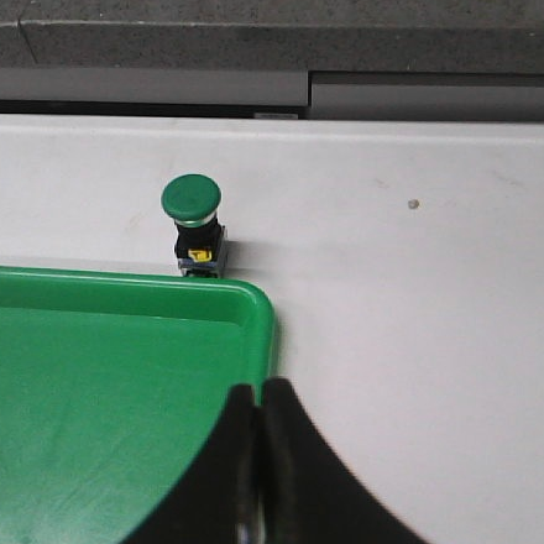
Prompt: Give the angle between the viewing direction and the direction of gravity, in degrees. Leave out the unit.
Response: 34

